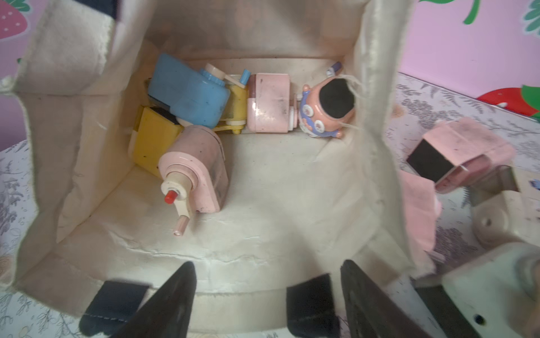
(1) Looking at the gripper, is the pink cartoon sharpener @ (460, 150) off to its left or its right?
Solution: Right
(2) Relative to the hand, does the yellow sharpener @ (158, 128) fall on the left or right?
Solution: Left
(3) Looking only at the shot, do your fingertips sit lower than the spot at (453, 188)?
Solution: Yes
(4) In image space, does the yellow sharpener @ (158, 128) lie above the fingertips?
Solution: Yes
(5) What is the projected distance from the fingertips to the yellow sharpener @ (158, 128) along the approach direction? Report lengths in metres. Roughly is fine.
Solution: 0.19m
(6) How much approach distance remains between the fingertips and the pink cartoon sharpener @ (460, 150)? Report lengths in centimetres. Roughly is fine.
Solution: 14cm
